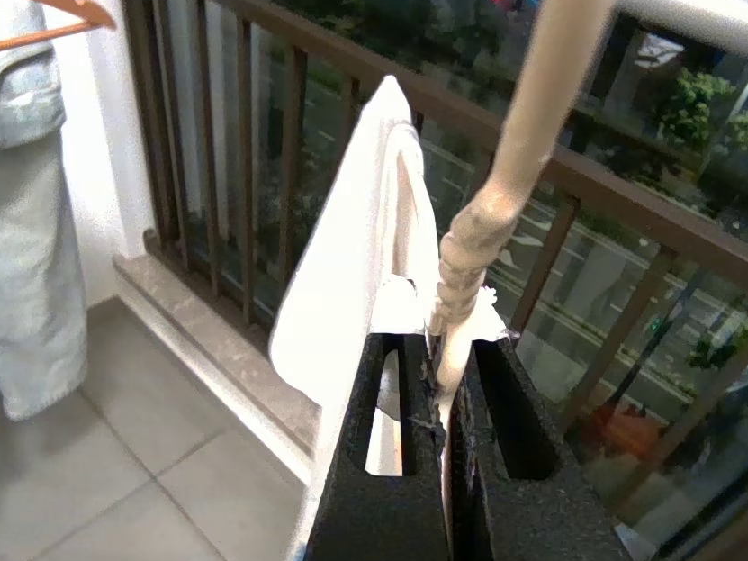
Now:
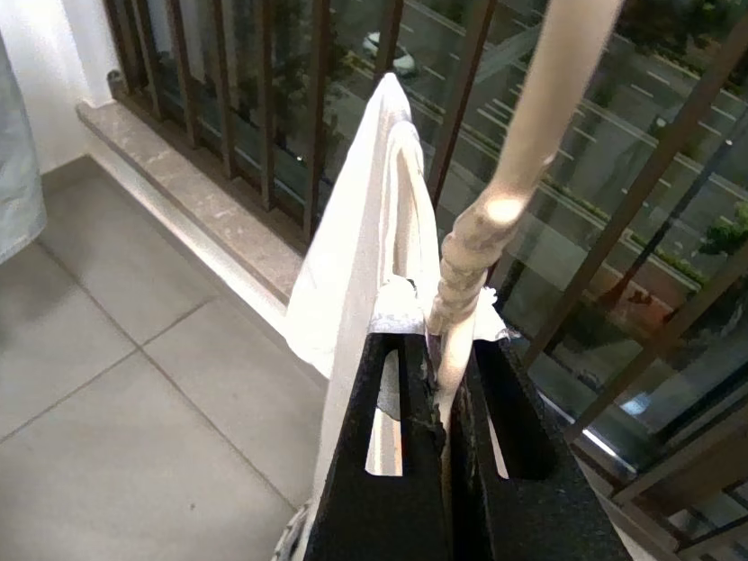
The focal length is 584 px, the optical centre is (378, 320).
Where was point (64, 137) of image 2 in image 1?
[99, 282]
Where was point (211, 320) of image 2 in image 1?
[221, 451]
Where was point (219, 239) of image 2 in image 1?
[234, 378]
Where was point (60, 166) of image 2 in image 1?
[92, 306]
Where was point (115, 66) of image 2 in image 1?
[151, 224]
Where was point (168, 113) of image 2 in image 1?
[195, 266]
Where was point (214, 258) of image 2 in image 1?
[228, 394]
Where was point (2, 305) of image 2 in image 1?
[29, 437]
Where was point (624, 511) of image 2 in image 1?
out of view
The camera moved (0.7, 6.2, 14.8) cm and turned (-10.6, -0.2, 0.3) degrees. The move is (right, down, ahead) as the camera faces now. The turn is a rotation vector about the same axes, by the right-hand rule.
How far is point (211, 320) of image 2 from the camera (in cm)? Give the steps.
Match in image 1: (221, 451)
Lens distortion: small
Corrected for the turn = (221, 451) rotated by (10.6, 0.2, -0.3) degrees = (227, 342)
Shift in y = 342 - 320 = 22 px
Pixels from centre = 342 - 320 = 22 px
Depth = (focal length · move down - pixels from centre · move ahead) / shift = (584 · 6.2 - 22 · 14.8) / 22 = (3620.8 - 325.6) / 22 = 3295.2 / 22 = 149.8 cm
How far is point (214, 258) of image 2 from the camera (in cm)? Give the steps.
Match in image 1: (228, 394)
Lens distortion: small
Corrected for the turn = (228, 394) rotated by (10.6, 0.2, -0.3) degrees = (231, 286)
Shift in y = 286 - 258 = 28 px
Pixels from centre = 286 - 320 = -34 px
Depth = (focal length · move down - pixels from centre · move ahead) / shift = (584 · 6.2 - (-34) · 14.8) / 28 = (3620.8 - (-503.2)) / 28 = 4124 / 28 = 147.3 cm
